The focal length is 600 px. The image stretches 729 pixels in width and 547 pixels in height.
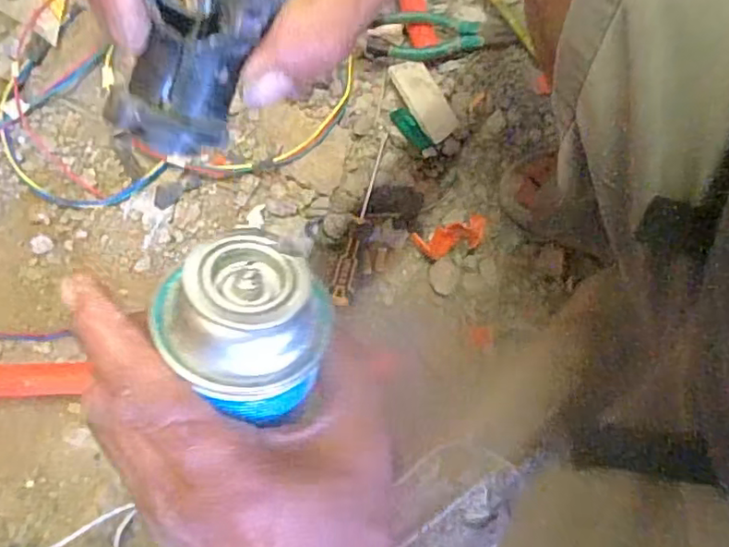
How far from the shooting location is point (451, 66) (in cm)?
79.2

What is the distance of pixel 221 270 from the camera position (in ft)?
0.692

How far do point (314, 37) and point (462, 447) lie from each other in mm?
510

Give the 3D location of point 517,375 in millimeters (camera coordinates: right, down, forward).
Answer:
(166, 111, 654)

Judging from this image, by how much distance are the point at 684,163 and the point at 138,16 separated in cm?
32.7

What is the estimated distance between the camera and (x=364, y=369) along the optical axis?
663 mm

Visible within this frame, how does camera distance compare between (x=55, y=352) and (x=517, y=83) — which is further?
(x=517, y=83)

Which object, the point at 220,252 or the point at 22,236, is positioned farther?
the point at 22,236

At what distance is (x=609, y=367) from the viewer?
2.097ft

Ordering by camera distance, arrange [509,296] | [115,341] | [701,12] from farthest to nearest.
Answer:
1. [509,296]
2. [701,12]
3. [115,341]

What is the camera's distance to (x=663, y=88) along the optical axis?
0.346 metres

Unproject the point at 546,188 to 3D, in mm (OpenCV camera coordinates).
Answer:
(222, -104, 732)

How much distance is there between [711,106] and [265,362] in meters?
0.301

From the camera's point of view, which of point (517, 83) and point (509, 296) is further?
point (517, 83)

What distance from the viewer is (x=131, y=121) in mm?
182

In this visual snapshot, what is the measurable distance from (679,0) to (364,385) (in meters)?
0.460

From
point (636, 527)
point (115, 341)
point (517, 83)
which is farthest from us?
point (517, 83)

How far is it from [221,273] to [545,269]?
0.563 metres

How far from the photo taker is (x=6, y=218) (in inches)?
28.17

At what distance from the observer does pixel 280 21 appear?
0.188 metres

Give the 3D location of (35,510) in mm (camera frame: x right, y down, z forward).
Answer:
(-332, 239, 607)

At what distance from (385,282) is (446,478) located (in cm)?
22.9

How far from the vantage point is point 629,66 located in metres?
0.343
